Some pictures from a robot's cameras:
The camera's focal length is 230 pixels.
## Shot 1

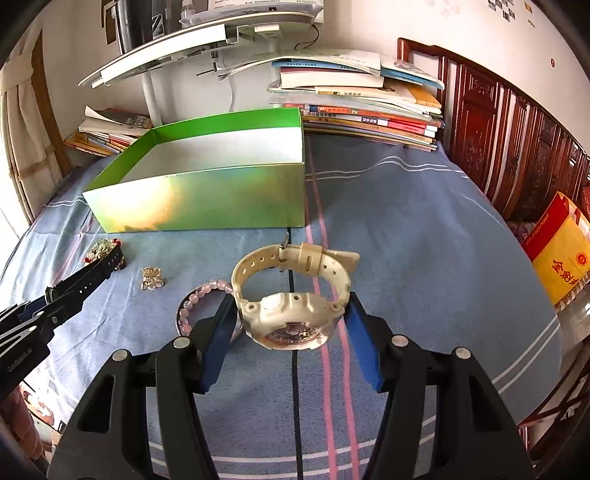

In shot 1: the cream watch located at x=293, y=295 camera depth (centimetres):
9.6
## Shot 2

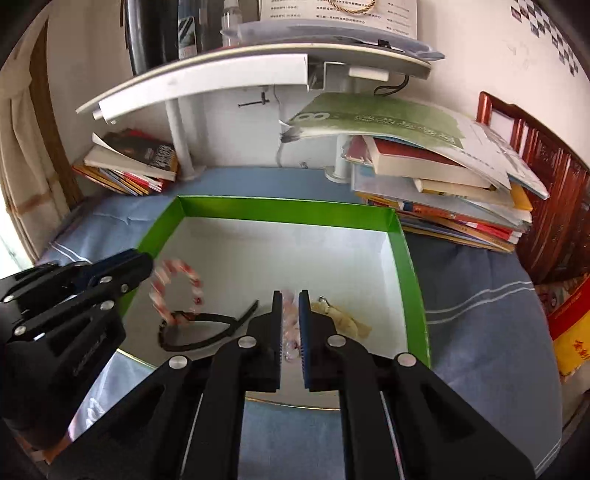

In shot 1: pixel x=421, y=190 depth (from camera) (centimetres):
26.8
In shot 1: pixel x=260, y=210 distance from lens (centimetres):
21.1
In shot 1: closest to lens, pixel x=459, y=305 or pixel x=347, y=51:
pixel x=459, y=305
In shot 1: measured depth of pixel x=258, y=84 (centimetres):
49.0
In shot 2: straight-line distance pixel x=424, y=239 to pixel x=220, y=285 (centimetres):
27.6
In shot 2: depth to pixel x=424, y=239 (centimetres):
28.1
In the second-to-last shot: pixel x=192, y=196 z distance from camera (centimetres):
19.7
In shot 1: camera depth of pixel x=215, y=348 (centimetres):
7.9
